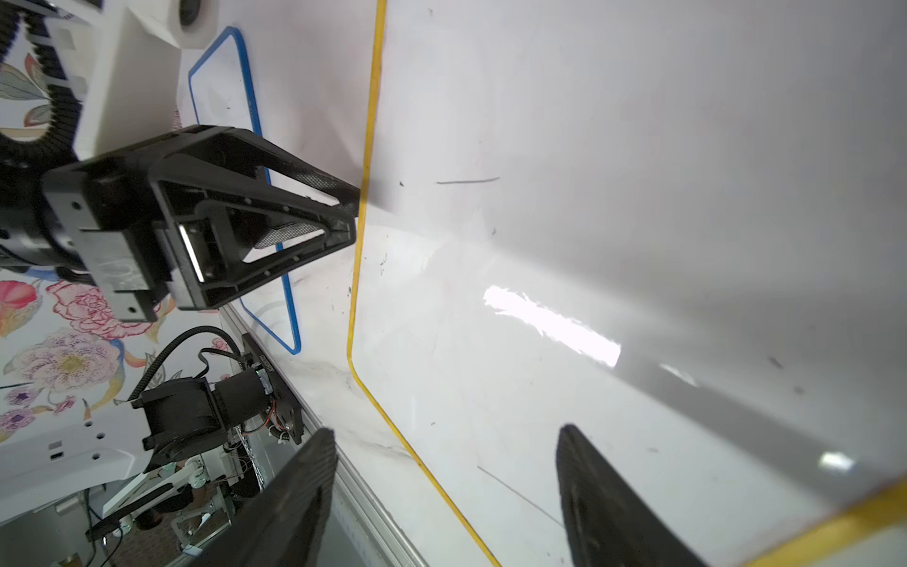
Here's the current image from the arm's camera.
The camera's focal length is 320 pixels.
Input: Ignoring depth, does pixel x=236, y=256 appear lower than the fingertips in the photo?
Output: no
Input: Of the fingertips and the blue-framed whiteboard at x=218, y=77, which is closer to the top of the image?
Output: the blue-framed whiteboard at x=218, y=77
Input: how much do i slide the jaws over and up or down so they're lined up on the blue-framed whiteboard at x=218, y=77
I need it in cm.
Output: left by 22.4 cm, up by 11.0 cm
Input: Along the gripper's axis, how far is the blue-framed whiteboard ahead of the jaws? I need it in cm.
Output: 29.4 cm
